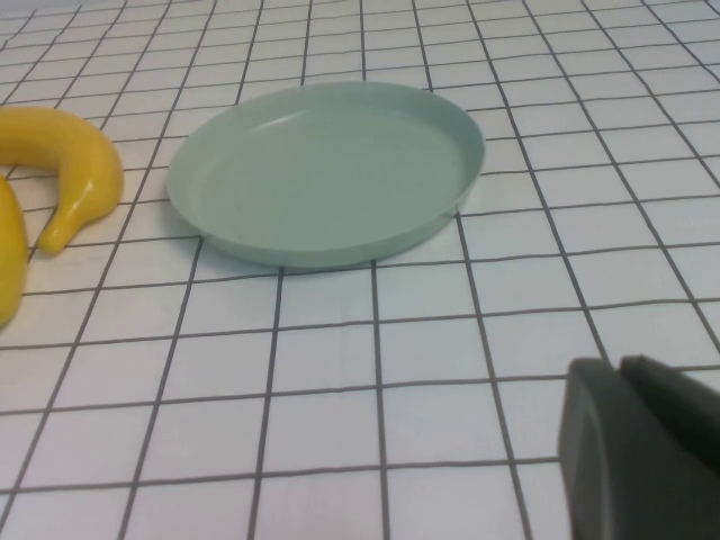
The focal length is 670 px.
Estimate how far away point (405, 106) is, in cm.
45.9
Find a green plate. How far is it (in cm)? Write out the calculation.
Pixel: (326, 168)
Edge pixels: (169, 196), (483, 155)
Apparent span = √((483 − 169)² + (196 − 155)²) = 317 px
Real span ≈ 18.4 cm
Depth = focal length × real span ÷ apparent span = 670 × 18.4 ÷ 317 = 38.9 cm
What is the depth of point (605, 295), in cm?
32.3
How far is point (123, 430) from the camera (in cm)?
27.9
